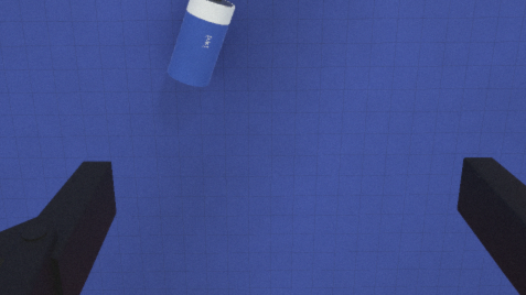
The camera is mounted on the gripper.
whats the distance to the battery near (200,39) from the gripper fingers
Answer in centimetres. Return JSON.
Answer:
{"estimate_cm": 16.4}
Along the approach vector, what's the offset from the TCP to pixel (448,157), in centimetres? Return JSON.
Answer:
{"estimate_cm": 18.8}
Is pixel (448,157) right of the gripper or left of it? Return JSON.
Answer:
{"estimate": "right"}
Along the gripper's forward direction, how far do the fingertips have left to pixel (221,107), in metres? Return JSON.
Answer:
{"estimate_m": 0.187}
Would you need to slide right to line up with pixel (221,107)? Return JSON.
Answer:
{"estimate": false}
